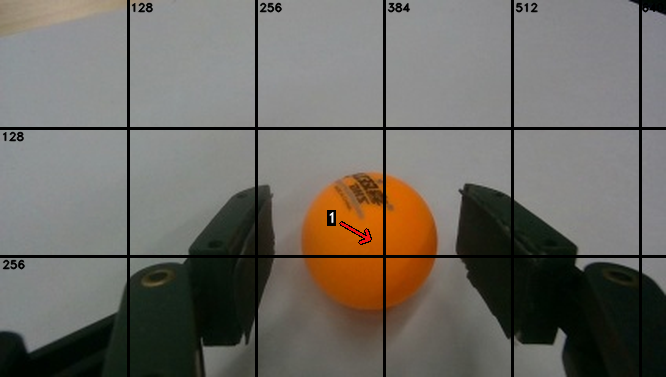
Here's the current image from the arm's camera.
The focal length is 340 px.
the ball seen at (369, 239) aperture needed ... 0.037 m.
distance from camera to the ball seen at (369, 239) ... 0.086 m.
